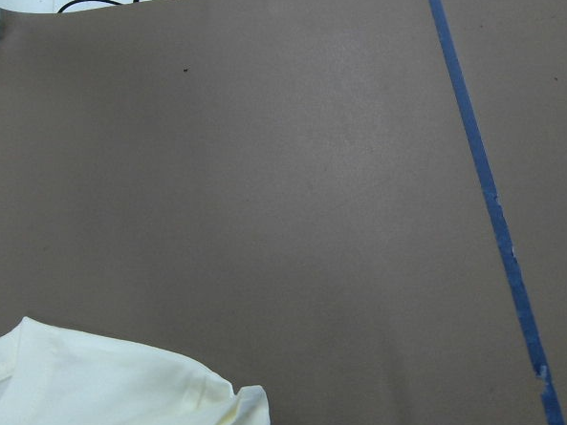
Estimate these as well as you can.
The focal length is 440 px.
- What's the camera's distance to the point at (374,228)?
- Its depth is about 31.5 centimetres.
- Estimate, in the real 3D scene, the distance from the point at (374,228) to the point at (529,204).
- Just about 11.2 centimetres.
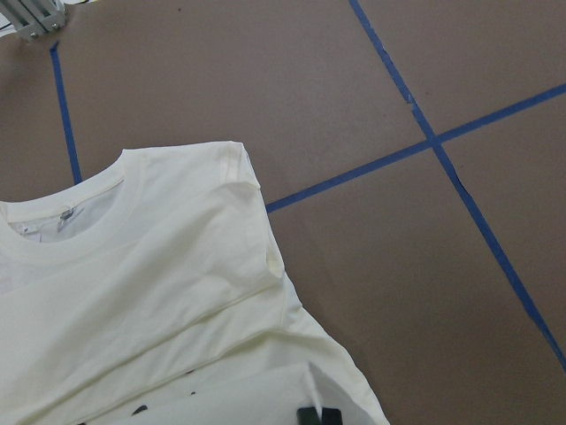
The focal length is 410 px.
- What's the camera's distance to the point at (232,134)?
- Its depth is about 48.4 centimetres.
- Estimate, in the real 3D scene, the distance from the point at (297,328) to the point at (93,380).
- Just about 21.1 centimetres.
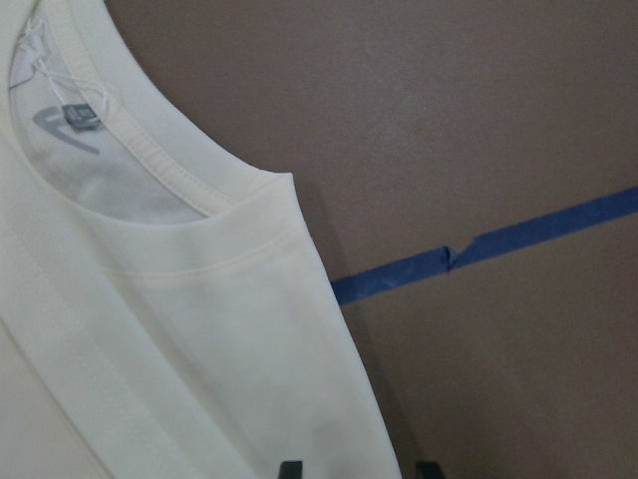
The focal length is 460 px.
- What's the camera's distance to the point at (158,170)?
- Its depth is about 19.4 centimetres.
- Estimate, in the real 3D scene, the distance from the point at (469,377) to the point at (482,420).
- Just about 1.5 centimetres.
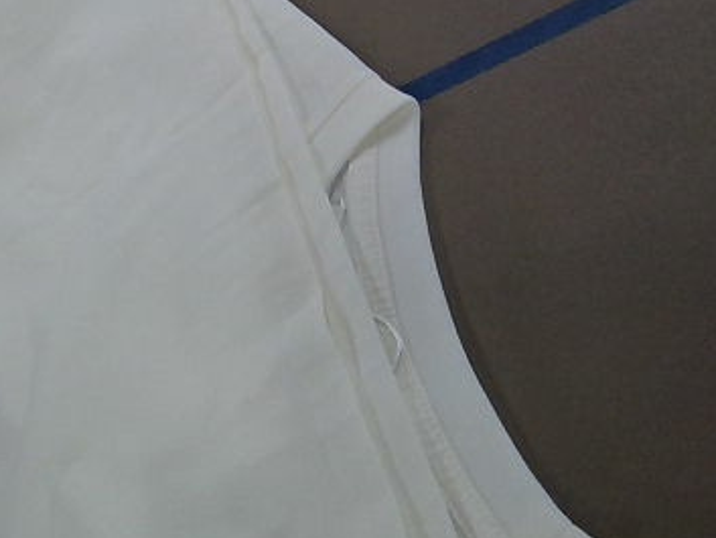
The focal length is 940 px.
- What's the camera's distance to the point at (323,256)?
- Its depth is about 33.9 centimetres.
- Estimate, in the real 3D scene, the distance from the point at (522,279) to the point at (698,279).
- Just about 5.4 centimetres.
